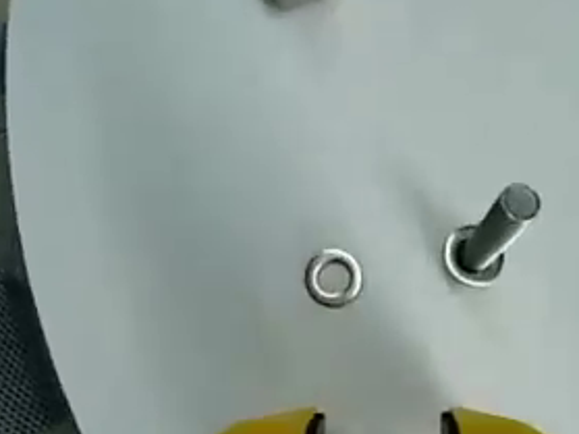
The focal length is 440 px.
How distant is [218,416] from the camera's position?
0.463 ft

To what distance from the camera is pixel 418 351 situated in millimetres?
135

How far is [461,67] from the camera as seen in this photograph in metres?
0.17

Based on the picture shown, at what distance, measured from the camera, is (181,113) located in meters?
0.18

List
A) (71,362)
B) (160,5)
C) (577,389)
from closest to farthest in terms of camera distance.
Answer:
(577,389)
(71,362)
(160,5)

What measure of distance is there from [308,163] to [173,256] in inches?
2.43

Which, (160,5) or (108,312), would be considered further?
(160,5)

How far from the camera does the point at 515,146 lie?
0.15m

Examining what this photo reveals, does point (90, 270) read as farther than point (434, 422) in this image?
Yes

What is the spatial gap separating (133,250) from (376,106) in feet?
0.36

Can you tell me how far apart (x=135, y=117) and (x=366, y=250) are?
117 millimetres

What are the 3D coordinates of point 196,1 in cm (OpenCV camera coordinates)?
(-5.2, -11.0, 20.4)

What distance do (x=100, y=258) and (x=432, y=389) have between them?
13.5 centimetres

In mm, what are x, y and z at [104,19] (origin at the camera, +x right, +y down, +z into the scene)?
(-108, -109, 215)

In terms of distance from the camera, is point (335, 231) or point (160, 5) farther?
point (160, 5)

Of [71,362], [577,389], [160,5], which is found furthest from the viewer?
[160,5]

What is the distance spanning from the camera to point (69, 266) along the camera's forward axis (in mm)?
171

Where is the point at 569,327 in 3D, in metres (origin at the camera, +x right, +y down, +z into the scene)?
(0.096, 0.039, 0.127)

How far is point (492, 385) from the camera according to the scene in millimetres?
127

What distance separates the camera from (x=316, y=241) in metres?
0.15

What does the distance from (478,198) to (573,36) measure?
0.10m

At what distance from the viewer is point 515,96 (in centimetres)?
15.6

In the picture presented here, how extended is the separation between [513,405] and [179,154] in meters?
0.16
